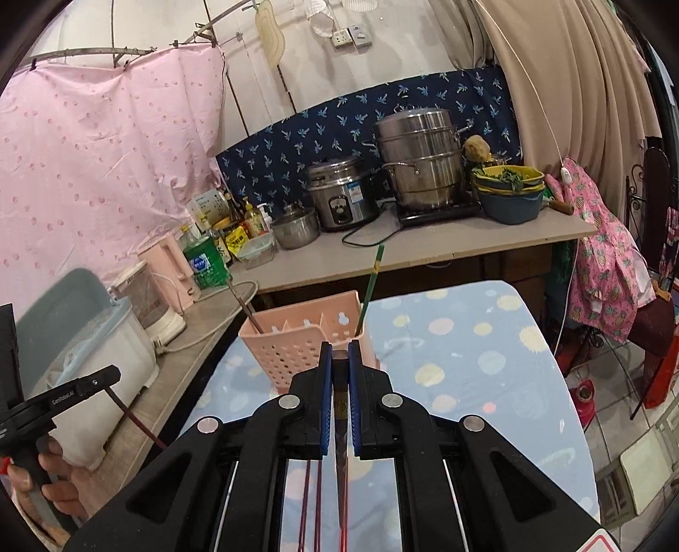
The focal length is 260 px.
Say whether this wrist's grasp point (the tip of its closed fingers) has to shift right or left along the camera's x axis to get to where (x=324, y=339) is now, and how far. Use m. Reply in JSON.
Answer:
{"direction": "left", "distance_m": 0.024}

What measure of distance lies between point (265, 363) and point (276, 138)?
1060mm

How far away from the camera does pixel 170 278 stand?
701 millimetres

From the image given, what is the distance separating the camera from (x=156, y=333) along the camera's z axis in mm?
595

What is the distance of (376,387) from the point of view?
0.273ft

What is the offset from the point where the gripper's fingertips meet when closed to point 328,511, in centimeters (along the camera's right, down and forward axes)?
(-1.7, 24.3, 10.7)

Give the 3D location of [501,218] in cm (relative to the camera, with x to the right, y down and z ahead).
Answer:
(47.8, -20.0, 66.2)

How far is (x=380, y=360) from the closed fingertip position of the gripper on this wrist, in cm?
33.2

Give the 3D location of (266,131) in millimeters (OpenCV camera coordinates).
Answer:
(-350, -719, 1043)

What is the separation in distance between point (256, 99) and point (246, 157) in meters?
0.329

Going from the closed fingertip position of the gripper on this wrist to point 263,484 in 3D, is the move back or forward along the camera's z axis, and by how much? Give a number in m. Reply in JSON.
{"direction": "back", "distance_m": 0.088}

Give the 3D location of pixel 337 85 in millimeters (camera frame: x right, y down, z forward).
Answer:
(-19, -936, 970)

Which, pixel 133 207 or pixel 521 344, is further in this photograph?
pixel 133 207

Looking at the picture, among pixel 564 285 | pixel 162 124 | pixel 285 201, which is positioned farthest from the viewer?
pixel 285 201

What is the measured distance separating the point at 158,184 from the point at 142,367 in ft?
2.554

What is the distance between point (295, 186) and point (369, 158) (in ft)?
1.273

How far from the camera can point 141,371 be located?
1.395ft

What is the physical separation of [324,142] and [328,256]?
0.584 meters

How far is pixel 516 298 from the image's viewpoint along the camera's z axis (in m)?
0.445

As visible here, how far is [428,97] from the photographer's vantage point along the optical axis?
851 mm

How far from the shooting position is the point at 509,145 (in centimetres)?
78.7

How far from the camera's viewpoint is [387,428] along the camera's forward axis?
6.6 centimetres

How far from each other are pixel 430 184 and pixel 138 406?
97.0cm

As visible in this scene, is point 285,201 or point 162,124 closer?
point 162,124

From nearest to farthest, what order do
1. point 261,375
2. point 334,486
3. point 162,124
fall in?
point 334,486
point 261,375
point 162,124

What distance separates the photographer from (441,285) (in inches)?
30.61

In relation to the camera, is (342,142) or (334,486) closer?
(334,486)
